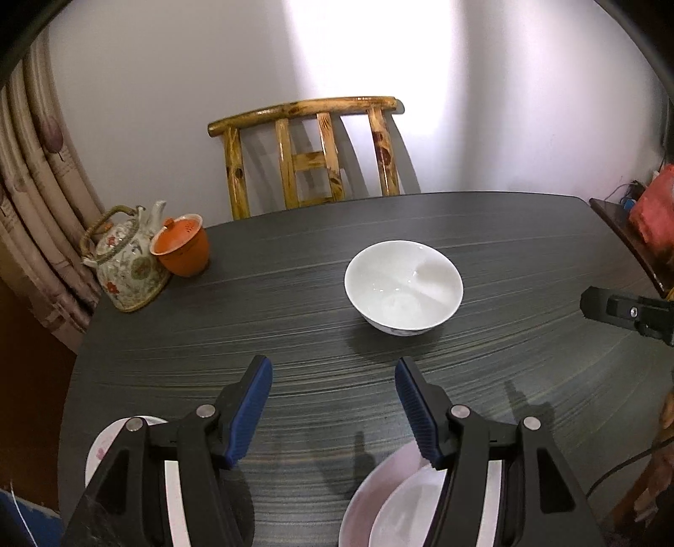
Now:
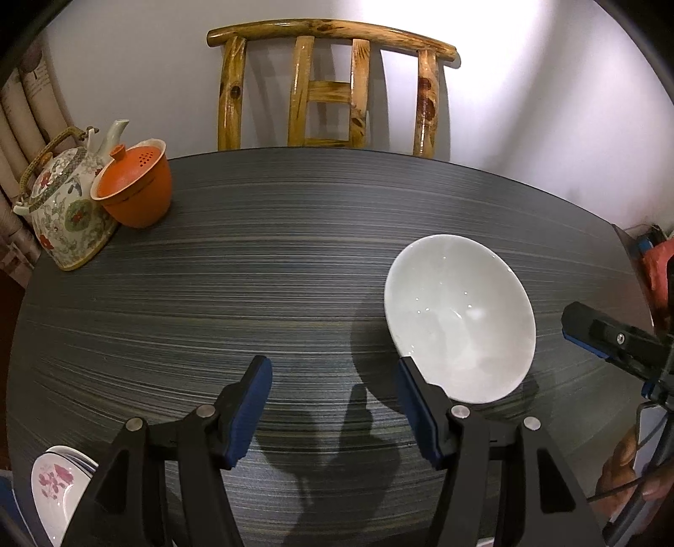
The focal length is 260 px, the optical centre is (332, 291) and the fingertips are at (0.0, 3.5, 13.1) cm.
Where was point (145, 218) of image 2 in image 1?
[192, 269]
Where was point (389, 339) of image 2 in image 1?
[367, 322]
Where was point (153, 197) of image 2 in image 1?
[197, 254]
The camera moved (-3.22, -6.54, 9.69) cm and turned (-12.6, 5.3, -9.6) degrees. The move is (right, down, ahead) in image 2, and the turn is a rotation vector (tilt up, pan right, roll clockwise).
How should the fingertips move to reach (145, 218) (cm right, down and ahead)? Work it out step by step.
Same point in image 1: (192, 269)
Lens distortion: too large to triangulate
Depth ≈ 19.8 cm
Right of the camera ≈ -18.2 cm
Down from the camera ≈ -7.1 cm
From the fingertips = (right, down, depth) - fingertips = (-18.2, -7.1, 19.8) - (0.0, 3.5, 13.1) = (-18.2, -10.6, 6.7) cm
Would closing now pinch that exact spot? no
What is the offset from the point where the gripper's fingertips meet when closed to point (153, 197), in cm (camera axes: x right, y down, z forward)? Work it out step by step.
Same point in image 1: (197, 254)
Lens distortion: too large to triangulate
Depth ≈ 18.6 cm
Right of the camera ≈ -16.6 cm
Down from the camera ≈ -8.6 cm
From the fingertips = (right, down, depth) - fingertips = (-16.6, -8.6, 18.6) - (0.0, 3.5, 13.1) = (-16.6, -12.1, 5.5) cm
Would closing now pinch that exact spot? no
